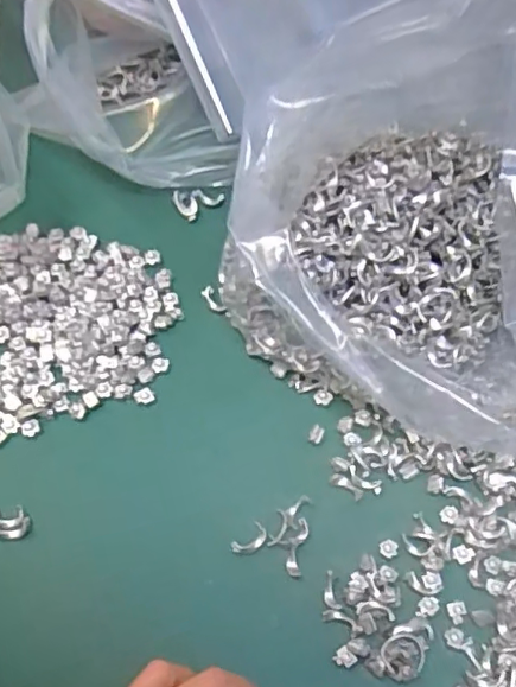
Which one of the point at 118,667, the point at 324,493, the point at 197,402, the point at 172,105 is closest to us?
the point at 118,667

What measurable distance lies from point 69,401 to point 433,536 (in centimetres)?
21.0

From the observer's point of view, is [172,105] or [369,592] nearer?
[369,592]

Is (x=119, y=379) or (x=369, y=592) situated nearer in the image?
(x=369, y=592)

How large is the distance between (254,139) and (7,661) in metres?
0.274

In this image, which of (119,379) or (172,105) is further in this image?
(172,105)

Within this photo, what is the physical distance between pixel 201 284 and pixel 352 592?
0.208 metres

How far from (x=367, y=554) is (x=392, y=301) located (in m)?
0.133

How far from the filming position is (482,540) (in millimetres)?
325

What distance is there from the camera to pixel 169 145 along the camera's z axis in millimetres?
475

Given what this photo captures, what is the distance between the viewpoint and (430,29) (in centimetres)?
31.5

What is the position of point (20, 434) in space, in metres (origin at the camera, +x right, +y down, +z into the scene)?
(-0.127, 0.051, 0.381)

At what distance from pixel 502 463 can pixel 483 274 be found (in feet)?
0.329

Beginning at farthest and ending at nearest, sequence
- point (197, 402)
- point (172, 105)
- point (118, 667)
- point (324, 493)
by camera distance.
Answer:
point (172, 105)
point (197, 402)
point (324, 493)
point (118, 667)

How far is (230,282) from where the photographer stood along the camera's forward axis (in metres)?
0.413

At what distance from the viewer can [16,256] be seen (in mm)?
448

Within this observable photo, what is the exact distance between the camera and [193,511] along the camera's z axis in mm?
349

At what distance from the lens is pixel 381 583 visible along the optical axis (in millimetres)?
317

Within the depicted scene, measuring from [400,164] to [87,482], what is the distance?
23.6 centimetres

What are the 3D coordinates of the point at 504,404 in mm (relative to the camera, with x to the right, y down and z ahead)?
(136, 33, 370)

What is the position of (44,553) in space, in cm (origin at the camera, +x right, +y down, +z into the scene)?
(-10.7, 10.6, 34.5)

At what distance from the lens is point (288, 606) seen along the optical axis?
31.8 centimetres

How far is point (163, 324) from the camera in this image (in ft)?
1.372
